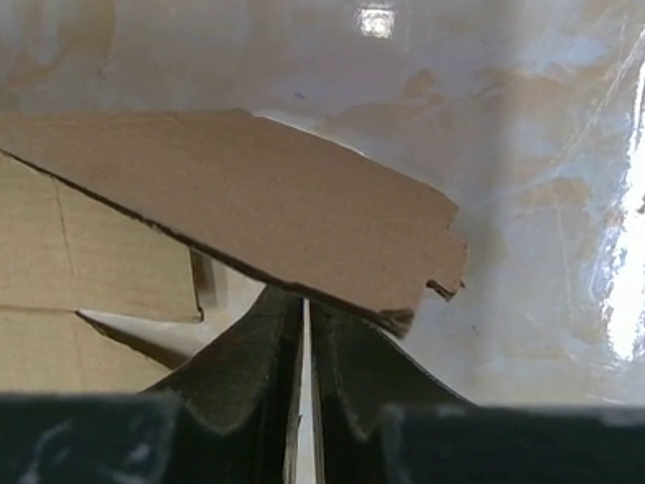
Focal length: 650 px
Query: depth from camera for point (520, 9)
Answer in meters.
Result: Its depth is about 0.121 meters.
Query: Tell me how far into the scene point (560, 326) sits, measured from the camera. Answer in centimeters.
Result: I'd say 14.2 centimeters.
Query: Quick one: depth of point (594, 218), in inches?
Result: Close to 5.2 inches.
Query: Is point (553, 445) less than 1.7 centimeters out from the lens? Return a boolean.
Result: False
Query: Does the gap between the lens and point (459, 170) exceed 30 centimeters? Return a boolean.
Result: False
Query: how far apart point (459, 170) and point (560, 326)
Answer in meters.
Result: Estimated: 0.041 meters.
